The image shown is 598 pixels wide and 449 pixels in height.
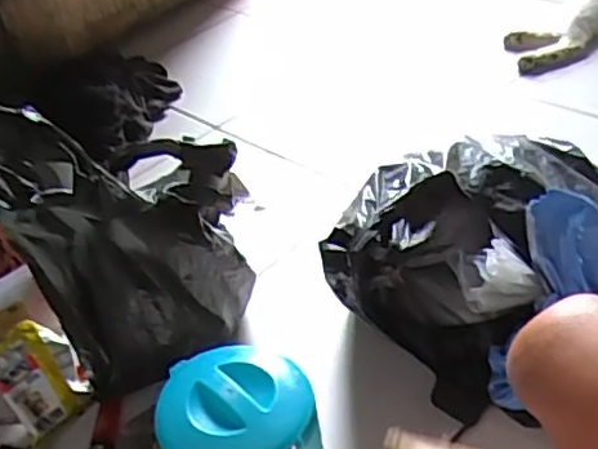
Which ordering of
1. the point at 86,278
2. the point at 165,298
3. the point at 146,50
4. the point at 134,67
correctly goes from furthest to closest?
the point at 146,50 → the point at 134,67 → the point at 165,298 → the point at 86,278

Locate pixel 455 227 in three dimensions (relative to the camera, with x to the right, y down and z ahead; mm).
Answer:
(147, 3, 702)

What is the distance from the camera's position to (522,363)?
1.607ft

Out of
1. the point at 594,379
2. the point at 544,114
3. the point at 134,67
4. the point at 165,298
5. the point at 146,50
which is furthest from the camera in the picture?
the point at 146,50

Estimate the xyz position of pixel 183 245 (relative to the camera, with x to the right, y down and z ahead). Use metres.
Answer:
(-0.100, 0.018, 0.652)

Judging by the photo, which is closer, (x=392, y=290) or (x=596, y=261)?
(x=596, y=261)

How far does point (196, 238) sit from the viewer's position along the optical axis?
655mm

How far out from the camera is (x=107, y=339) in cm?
67.2

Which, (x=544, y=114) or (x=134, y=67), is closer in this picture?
(x=544, y=114)

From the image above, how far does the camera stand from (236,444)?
0.470m

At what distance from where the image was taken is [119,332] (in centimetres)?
66.6

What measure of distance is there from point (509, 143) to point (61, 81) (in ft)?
2.144

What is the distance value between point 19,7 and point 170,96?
248 millimetres

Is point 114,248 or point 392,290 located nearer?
point 114,248

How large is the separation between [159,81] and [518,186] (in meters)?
0.633

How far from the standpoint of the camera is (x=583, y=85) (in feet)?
3.461

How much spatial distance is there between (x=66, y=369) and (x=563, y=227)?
1.633 feet

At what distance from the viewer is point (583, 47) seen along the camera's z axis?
1127 mm

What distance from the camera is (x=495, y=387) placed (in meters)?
0.689

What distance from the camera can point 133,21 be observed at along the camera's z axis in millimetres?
1284

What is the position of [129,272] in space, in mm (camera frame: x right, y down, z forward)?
(-145, 41, 648)

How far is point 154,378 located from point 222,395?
0.261 m

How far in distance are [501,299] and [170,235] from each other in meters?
0.290
